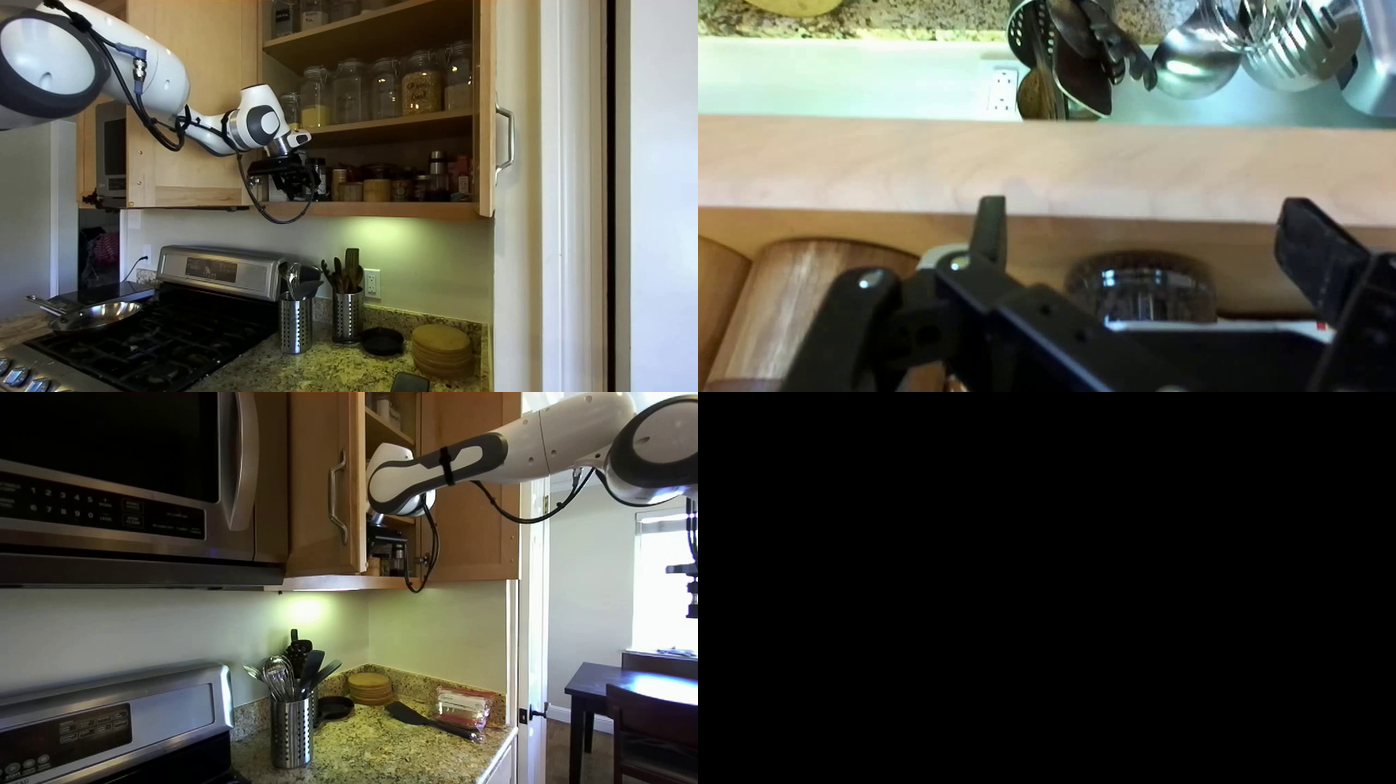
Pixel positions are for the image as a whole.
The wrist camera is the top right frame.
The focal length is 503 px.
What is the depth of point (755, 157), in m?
0.19
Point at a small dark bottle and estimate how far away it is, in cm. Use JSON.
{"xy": [1140, 286], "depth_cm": 20.1}
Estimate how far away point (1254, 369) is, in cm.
8.6
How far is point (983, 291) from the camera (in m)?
0.10
